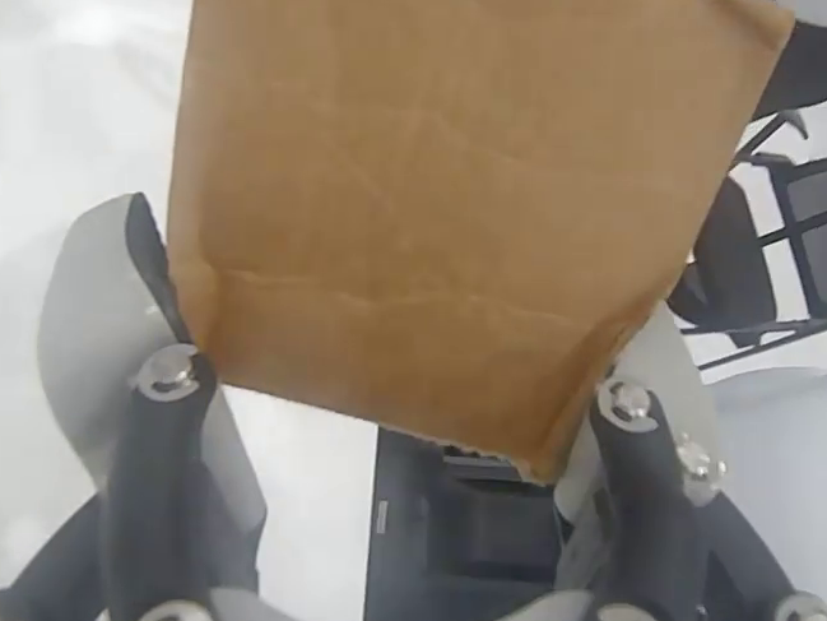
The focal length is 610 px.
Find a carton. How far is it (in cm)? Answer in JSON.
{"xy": [453, 154], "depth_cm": 8.6}
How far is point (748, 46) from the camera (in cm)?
7.9
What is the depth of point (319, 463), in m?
0.310
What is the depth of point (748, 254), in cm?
171.8
